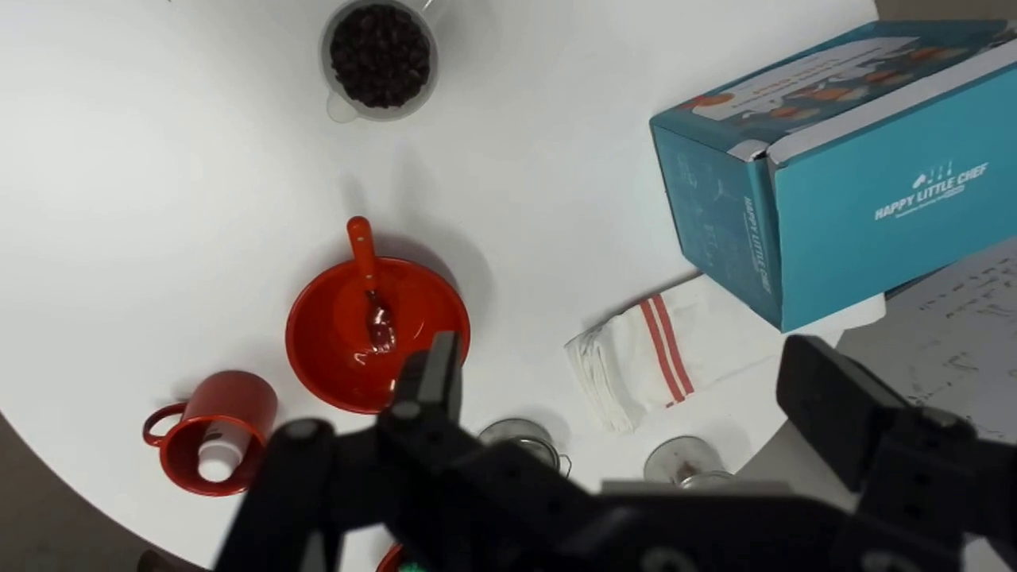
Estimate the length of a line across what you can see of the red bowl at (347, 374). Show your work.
Real size ≈ 15.8 cm
Edges: (296, 374), (447, 283)
Apparent size = √((447 − 296)² + (374 − 283)²) = 176 px
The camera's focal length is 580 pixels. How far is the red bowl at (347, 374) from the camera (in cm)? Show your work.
Depth = focal length × real size ÷ apparent size = 580 × 15.8 ÷ 176 = 52.1 cm
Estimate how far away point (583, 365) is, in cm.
64.0
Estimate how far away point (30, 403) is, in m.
0.54
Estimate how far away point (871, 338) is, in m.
1.48
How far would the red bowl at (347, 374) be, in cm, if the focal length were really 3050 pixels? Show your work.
Depth = focal length × real size ÷ apparent size = 3050 × 15.8 ÷ 176 = 273.8 cm
